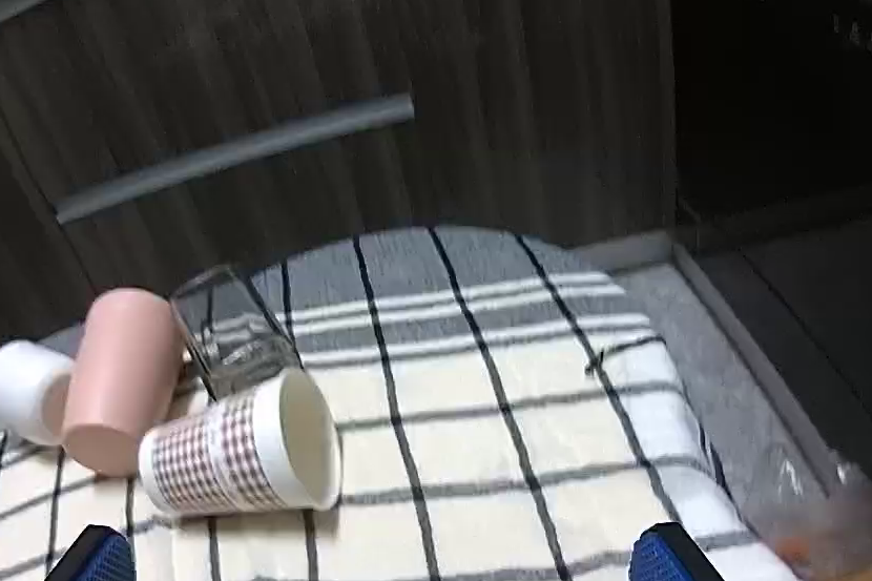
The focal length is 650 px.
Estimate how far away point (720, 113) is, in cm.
75.5
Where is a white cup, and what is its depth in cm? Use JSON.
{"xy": [24, 385], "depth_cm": 38.9}
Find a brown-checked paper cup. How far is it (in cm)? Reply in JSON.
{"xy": [264, 447], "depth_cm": 29.7}
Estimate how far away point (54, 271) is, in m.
1.005
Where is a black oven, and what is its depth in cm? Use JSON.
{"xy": [853, 63], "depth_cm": 45.1}
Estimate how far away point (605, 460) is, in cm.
31.7
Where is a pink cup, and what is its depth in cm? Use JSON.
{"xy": [123, 380], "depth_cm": 37.1}
